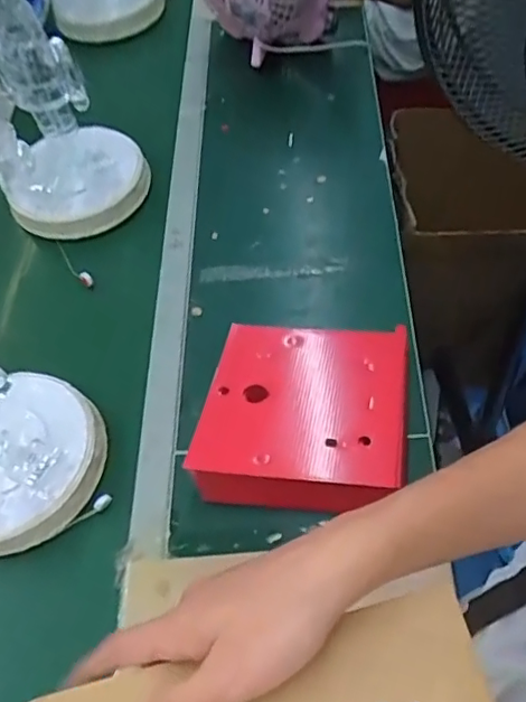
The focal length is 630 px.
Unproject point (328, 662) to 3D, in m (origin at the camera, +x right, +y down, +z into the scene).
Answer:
(0.034, 0.159, 0.317)

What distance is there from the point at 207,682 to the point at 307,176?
34.01 inches

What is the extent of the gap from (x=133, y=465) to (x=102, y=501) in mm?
59

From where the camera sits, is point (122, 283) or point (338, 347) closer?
point (338, 347)

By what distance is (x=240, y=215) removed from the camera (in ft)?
3.251

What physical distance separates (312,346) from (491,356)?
0.624m

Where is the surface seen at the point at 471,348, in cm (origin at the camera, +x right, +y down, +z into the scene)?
(43.1, -0.5, 126.8)

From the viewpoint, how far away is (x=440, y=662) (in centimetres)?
31.2

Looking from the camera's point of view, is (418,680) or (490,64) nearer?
(418,680)

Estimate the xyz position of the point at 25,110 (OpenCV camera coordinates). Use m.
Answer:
(-0.344, -0.351, 0.962)

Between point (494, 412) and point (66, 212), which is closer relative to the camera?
point (66, 212)

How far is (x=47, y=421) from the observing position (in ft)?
2.524

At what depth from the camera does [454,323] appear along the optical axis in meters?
1.230

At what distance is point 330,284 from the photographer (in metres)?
0.913

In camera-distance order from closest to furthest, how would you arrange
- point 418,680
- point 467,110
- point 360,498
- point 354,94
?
point 418,680 < point 467,110 < point 360,498 < point 354,94

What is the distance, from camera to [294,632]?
0.279 m

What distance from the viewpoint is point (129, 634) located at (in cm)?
32.6

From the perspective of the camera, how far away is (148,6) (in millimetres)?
1354

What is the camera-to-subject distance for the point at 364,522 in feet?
1.021

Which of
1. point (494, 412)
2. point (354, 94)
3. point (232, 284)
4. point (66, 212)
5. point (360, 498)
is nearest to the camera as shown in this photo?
point (360, 498)

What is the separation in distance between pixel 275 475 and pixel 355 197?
530mm

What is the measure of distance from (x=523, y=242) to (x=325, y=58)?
0.519 metres

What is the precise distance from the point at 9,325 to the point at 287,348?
1.507 feet
